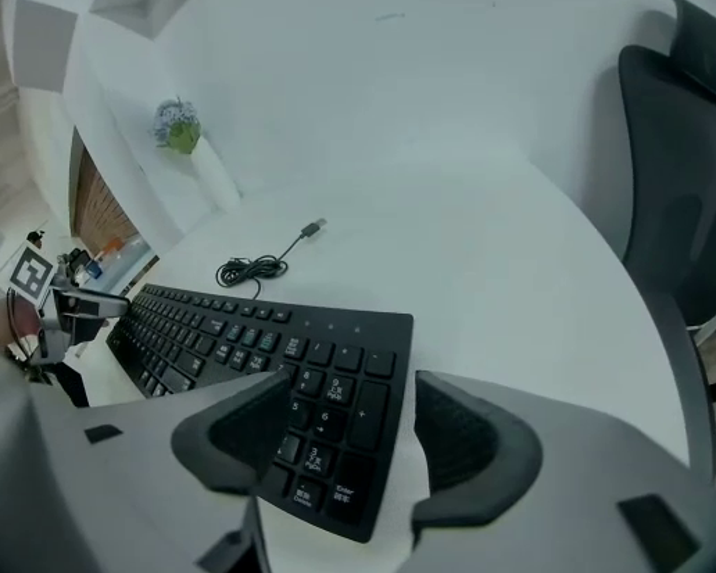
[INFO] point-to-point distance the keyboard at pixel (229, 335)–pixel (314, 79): 45 centimeters
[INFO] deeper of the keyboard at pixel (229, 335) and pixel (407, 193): pixel (407, 193)
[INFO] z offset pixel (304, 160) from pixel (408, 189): 14 centimeters
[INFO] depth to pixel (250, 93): 32 centimeters
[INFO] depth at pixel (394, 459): 10 centimeters
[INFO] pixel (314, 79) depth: 29 centimeters
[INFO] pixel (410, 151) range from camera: 36 centimeters
